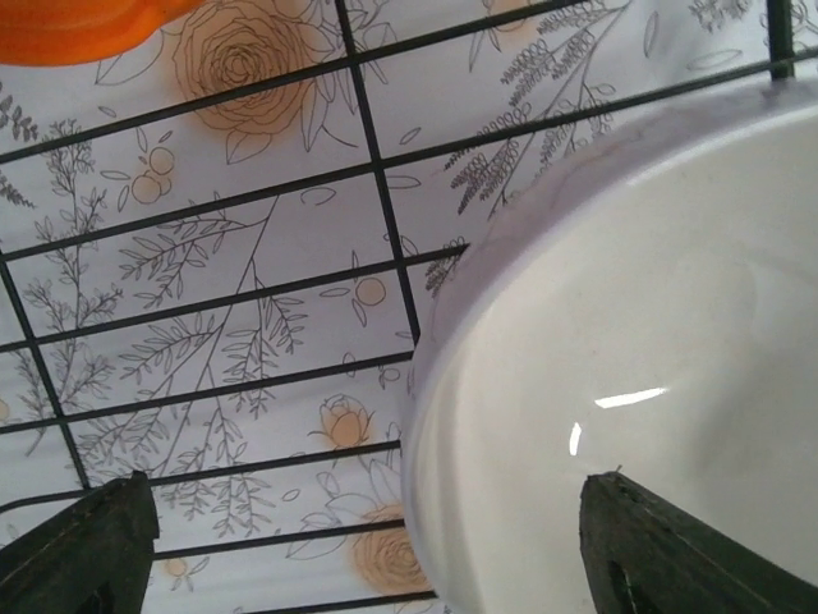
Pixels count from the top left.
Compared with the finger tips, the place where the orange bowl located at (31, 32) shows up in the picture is higher.
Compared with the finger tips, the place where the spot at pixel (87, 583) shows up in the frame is lower.
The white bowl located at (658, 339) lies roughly 119 millimetres from the fingertips.
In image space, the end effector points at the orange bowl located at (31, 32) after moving up.
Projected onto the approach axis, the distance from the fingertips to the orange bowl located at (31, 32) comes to 35 millimetres.
